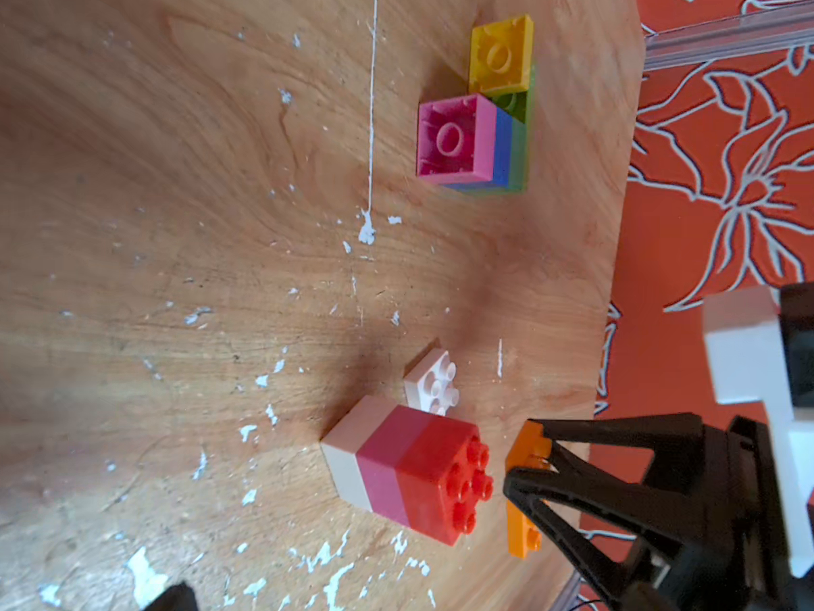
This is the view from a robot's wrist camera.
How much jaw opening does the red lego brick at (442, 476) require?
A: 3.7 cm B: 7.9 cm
A
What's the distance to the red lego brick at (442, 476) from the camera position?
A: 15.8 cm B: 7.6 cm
A
